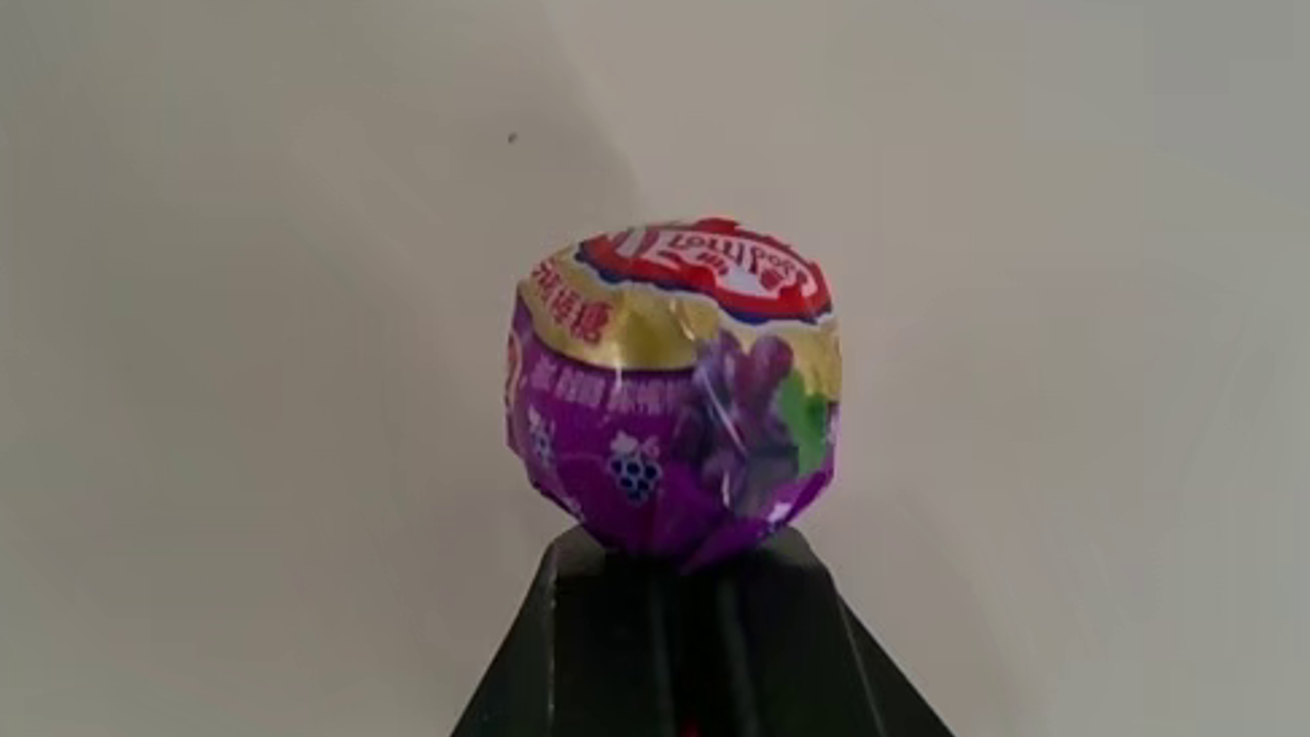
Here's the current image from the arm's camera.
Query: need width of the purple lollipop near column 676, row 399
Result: 0.026 meters
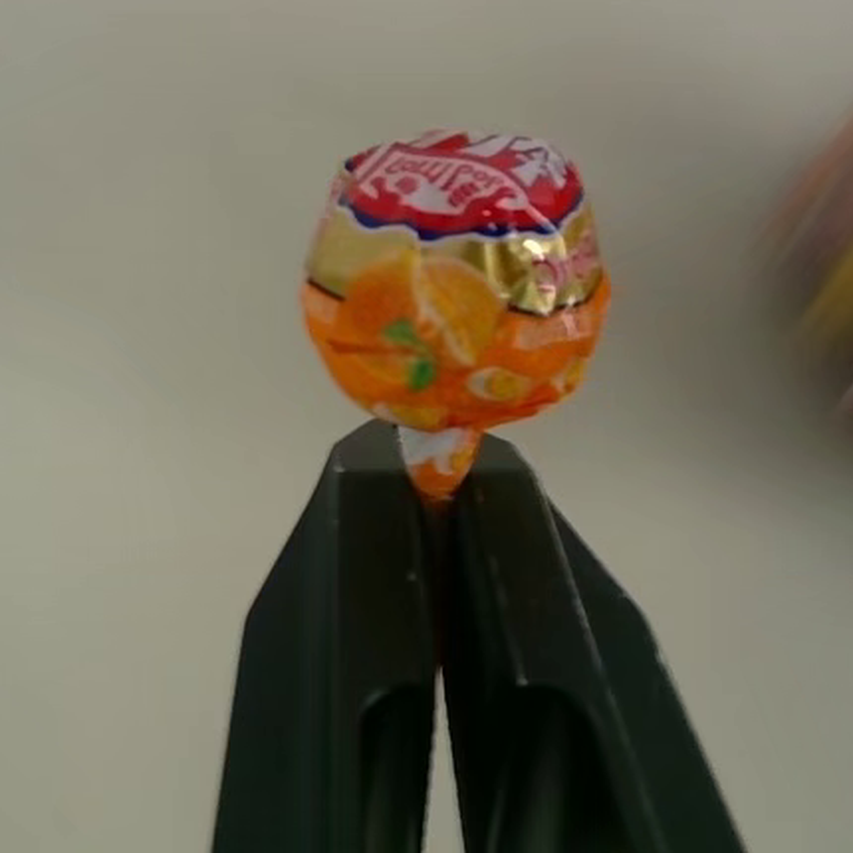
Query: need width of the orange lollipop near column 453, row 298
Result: 0.032 meters
